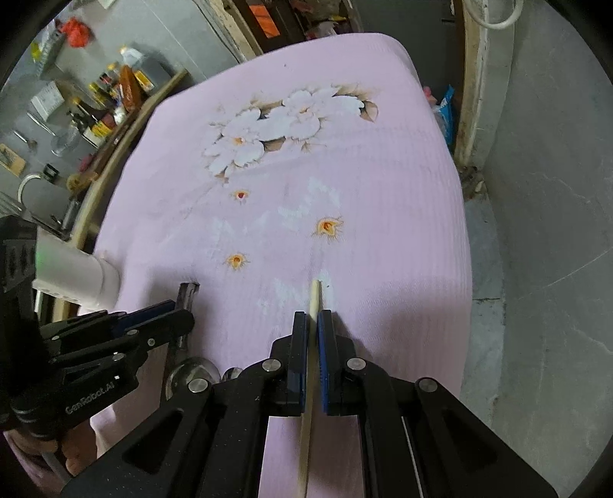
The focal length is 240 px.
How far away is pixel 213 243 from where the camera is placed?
16.6cm

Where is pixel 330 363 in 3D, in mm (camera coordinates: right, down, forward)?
(8, 38, 79)

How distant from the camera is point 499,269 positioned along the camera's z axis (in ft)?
2.255

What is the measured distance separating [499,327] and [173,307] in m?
0.970

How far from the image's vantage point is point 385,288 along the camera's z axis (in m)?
0.117

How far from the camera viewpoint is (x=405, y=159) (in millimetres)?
142

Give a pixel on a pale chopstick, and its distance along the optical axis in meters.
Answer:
[314,296], 0.125 meters

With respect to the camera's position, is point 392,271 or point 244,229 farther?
point 244,229

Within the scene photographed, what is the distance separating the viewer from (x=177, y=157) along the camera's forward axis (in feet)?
0.823

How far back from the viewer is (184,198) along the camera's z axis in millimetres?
206

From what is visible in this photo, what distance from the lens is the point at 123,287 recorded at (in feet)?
0.668

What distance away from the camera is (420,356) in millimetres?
102

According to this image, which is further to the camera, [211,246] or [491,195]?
[491,195]

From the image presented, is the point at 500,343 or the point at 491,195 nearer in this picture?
the point at 500,343

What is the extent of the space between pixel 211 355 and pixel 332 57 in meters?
0.349

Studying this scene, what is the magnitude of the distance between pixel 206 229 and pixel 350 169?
11.8cm

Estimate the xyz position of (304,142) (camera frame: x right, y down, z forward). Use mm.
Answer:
(-3, -97, 179)

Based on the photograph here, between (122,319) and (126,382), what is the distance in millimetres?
64
